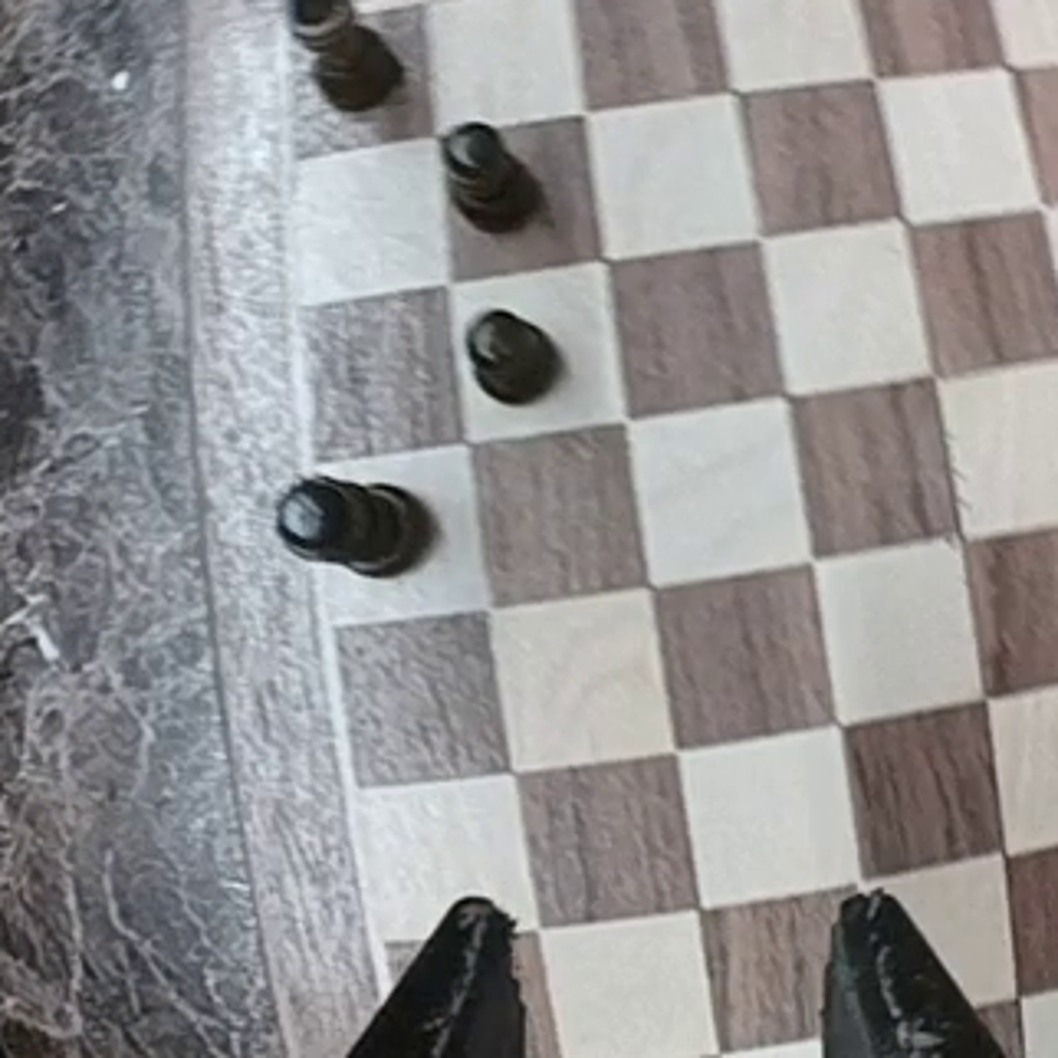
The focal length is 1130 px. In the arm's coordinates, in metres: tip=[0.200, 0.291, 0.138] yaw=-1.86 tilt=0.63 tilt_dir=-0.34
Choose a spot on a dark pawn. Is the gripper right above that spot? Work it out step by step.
Dark pawn: pixel (366, 530)
Spot straight below the gripper: (654, 771)
Gap right in the picture ~ -0.045 m
Gap up in the picture ~ 0.042 m
Picture right, in the arm's axes = (cos(yaw), sin(yaw)) = (cos(-1.86), sin(-1.86)) = (-0.285, -0.958)
Picture up, in the arm's axes = (-sin(yaw), cos(yaw)) = (0.958, -0.285)
Move = gap right * picture right + gap up * picture up = -0.045 * (-0.285, -0.958) + 0.042 * (0.958, -0.285) = (0.053, 0.031) m
New position = tip + move = (0.200, 0.291) + (0.053, 0.031) = (0.253, 0.322) m
Length of the move = sqrt(0.053**2 + 0.031**2) = 0.061 m
Lined up (within 0.02 m)? 0.061 >= 0.02, so no
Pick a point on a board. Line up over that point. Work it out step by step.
Board: pixel (1010, 524)
Spot straight below the gripper: (654, 771)
Gap right in the picture ~ 0.066 m
Gap up in the picture ~ 0.044 m
Picture right, in the arm's axes = (cos(yaw), sin(yaw)) = (cos(-1.86), sin(-1.86)) = (-0.285, -0.958)
Picture up, in the arm's axes = (-sin(yaw), cos(yaw)) = (0.958, -0.285)
Move = gap right * picture right + gap up * picture up = 0.066 * (-0.285, -0.958) + 0.044 * (0.958, -0.285) = (0.023, -0.076) m
New position = tip + move = (0.200, 0.291) + (0.023, -0.076) = (0.223, 0.215) m
Length of the move = sqrt(0.023**2 + (-0.076)**2) = 0.079 m
Already lined up (within 0.02 m)? 0.079 >= 0.02, so no
